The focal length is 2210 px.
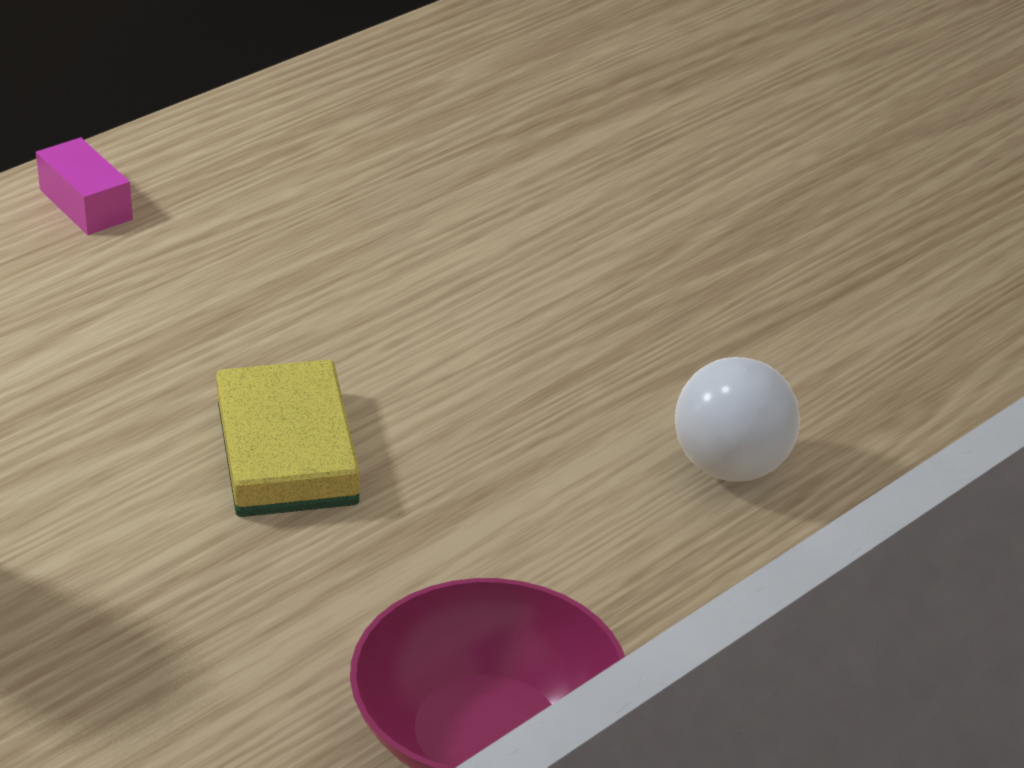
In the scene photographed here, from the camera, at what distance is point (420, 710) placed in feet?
3.435

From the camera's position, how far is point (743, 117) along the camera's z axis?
1.507 metres

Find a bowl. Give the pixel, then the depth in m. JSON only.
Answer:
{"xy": [472, 665], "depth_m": 1.068}

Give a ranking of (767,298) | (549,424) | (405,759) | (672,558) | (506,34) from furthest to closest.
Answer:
1. (506,34)
2. (767,298)
3. (549,424)
4. (672,558)
5. (405,759)

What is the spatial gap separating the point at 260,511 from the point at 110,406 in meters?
0.128

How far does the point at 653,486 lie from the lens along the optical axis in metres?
1.192

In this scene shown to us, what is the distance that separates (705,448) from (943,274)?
278 millimetres

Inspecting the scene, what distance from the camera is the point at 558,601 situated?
1.061m

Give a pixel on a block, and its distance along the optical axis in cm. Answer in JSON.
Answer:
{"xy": [84, 186], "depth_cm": 135.8}

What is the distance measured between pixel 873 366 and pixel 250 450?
370 mm

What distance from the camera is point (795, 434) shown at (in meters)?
1.174

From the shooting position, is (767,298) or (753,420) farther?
(767,298)

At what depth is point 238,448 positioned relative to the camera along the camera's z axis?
1.167m

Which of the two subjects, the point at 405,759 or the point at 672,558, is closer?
the point at 405,759

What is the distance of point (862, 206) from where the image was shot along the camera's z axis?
4.667 feet

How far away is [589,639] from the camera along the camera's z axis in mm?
1052

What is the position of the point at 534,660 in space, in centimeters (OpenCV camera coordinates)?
(1.1, 13.3, 106.6)

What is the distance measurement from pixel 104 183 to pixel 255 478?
0.298 metres

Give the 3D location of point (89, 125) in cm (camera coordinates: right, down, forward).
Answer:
(-51.5, -31.5, 269.7)
